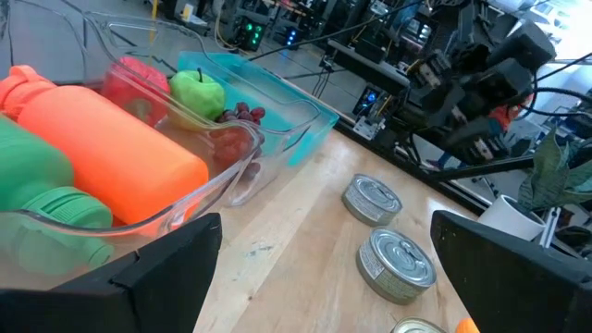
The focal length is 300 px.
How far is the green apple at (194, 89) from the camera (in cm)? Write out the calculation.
True span ≈ 7.4 cm
Endpoints: (175, 75), (223, 110)
Span in the image = sqrt((223 - 175)^2 + (110 - 75)^2) = 59 px
Depth = focal length * true span / span in the image = 300 * 7.4 / 59 = 37.6 cm
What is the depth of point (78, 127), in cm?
22.6
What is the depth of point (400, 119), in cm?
70.9
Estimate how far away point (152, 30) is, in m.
0.40
